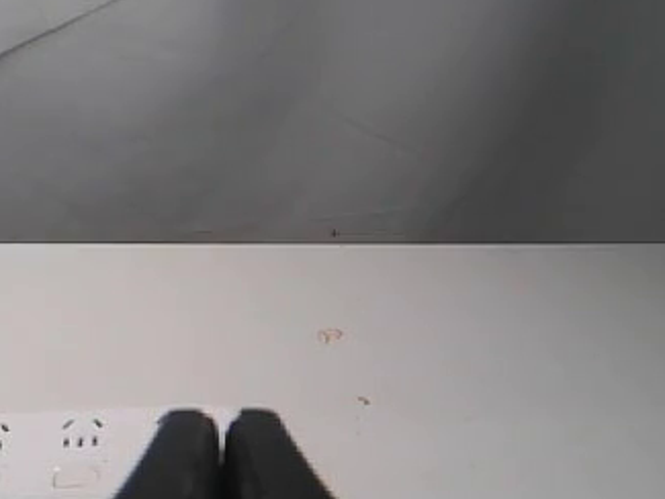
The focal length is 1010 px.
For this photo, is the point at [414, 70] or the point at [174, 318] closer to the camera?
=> The point at [174, 318]
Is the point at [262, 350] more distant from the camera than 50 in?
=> No
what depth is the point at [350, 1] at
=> ~33.4 in
